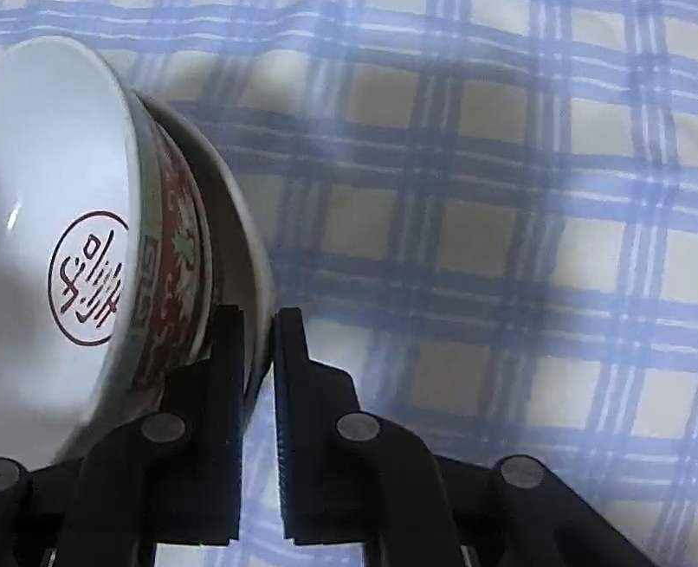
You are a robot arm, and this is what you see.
### Does the surface at [52, 18] appear deeper in the image than the surface at [74, 344]?
yes

### the depth at the surface at [34, 190]?
140 millimetres

### The surface at [591, 491] is how far from the camera?
203 millimetres

### How far is the surface at [672, 379] from where the picture was taken?
197 millimetres

### How far back from the lens is the surface at [605, 255]?
206 millimetres

### Along the viewing direction, how far away is the surface at [635, 451]?
199 millimetres

